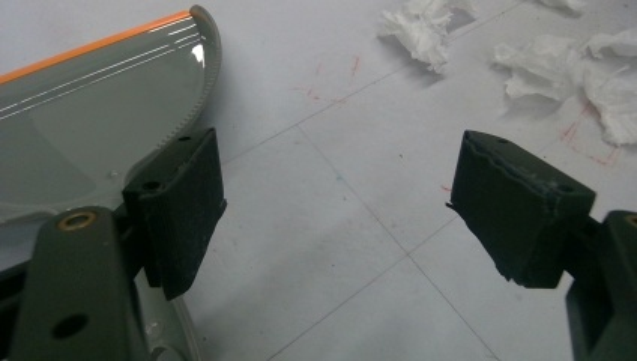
State how much farther from the camera the spot at pixel x=114, y=53 is than the spot at pixel x=308, y=202.
1) 106 millimetres
2) 55 millimetres
2)
State how much farther from the camera the spot at pixel x=87, y=143 is than the spot at pixel x=181, y=194.
1) 65 millimetres
2) 104 millimetres
2)
State how much farther from the camera the spot at pixel x=580, y=63 is than the spot at pixel x=36, y=202.
1) 37 millimetres
2) 18 millimetres
1)
Checking: how far is the spot at pixel x=580, y=63 from the spot at pixel x=160, y=80?
1) 264 millimetres
2) 414 millimetres
1)
Give me the depth of the spot at pixel x=160, y=80.
1) 205 millimetres
2) 336 millimetres
1)
